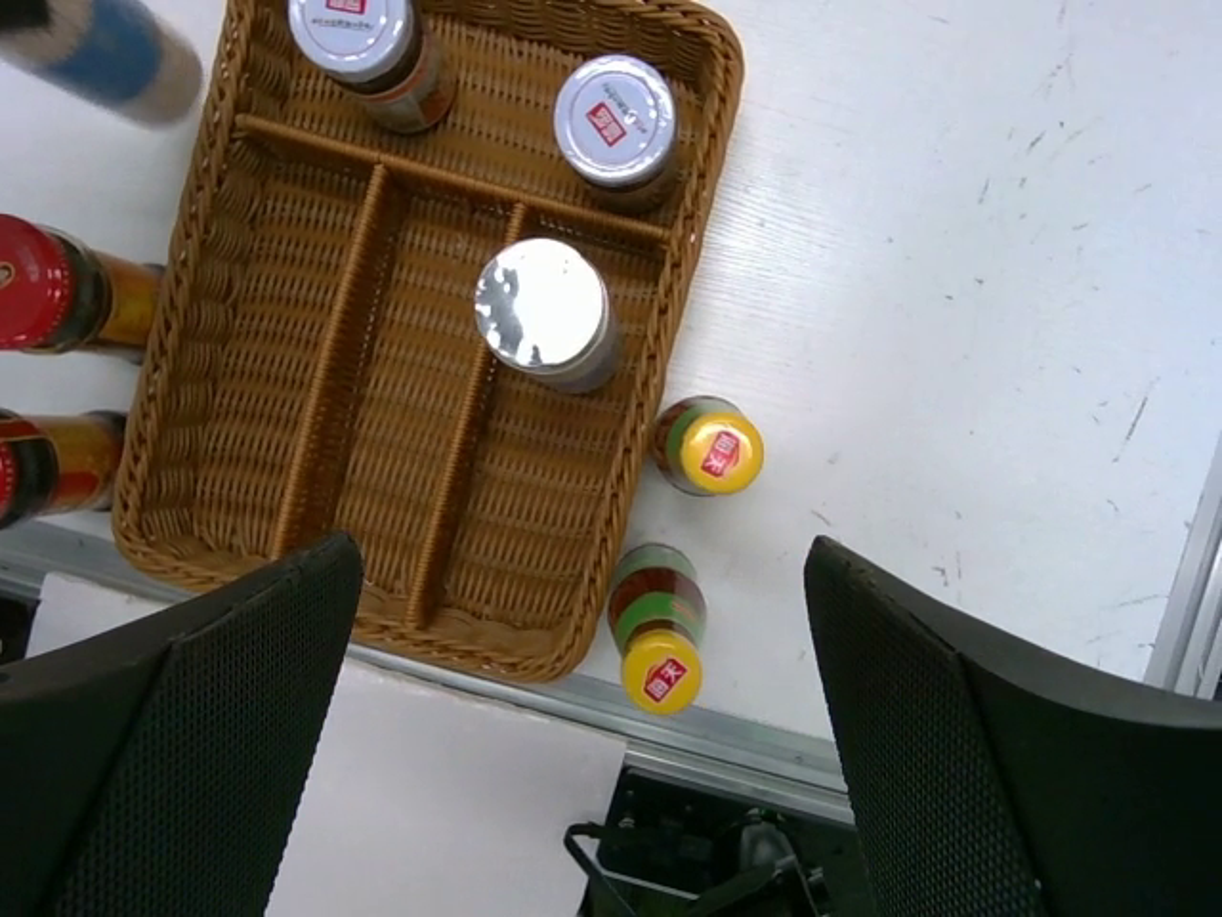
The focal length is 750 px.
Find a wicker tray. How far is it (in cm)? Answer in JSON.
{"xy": [325, 392], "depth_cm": 44.0}
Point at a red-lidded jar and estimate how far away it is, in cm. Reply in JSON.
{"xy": [69, 297], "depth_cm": 36.5}
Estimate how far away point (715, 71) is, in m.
0.41
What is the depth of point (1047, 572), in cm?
48.0
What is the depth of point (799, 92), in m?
0.47
